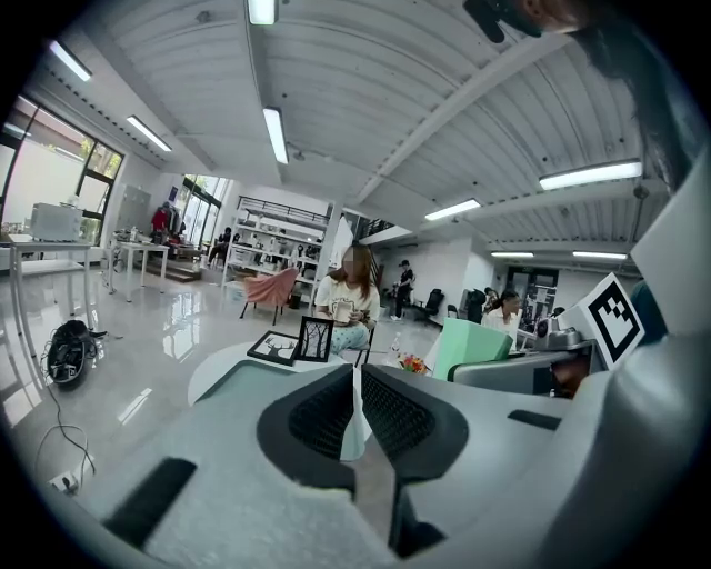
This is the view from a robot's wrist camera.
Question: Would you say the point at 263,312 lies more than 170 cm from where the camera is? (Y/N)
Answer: Y.

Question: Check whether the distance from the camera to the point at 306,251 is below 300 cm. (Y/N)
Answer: N.

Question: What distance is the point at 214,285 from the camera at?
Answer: 308 cm.

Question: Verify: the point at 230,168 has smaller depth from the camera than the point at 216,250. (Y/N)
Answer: Y.

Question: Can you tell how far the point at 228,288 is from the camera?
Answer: 272 cm.

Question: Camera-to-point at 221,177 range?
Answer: 282 cm.

